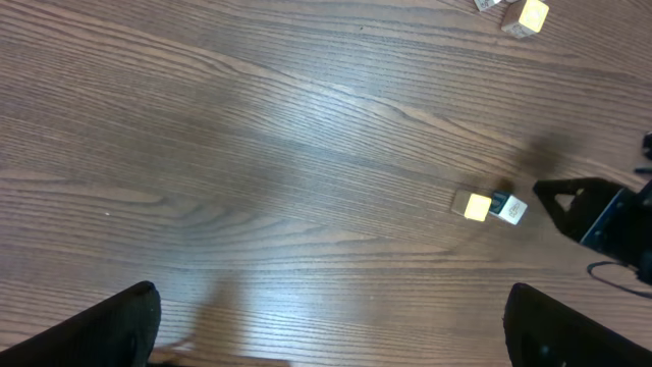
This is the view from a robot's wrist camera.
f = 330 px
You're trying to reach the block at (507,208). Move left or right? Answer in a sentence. To bring the tool in line with the block at (507,208), nudge it right.
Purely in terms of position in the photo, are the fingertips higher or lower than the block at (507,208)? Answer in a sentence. In the photo, the fingertips appear lower than the block at (507,208).
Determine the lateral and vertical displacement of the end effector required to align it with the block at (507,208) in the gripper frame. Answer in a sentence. The in-plane displacement from the gripper axis to the block at (507,208) amounts to 23 centimetres to the right and 14 centimetres down.
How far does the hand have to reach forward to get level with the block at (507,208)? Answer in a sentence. The gripper's remaining advance to be level with the block at (507,208) is 29 centimetres.
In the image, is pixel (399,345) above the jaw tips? No.
